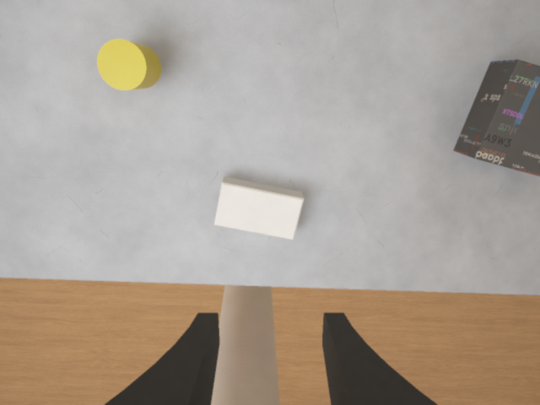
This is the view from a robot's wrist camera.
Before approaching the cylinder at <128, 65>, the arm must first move 8.7 cm to the left and 7.8 cm up.
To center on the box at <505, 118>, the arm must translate right.
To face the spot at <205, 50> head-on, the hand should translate 4.6 cm to the left and 8.9 cm up.
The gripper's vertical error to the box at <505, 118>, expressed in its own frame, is 4.4 cm up.
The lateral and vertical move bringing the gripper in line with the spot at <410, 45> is 10.0 cm to the right and 9.2 cm up.
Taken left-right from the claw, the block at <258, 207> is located 0.9 cm to the left.
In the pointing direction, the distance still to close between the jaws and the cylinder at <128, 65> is 14.9 cm.
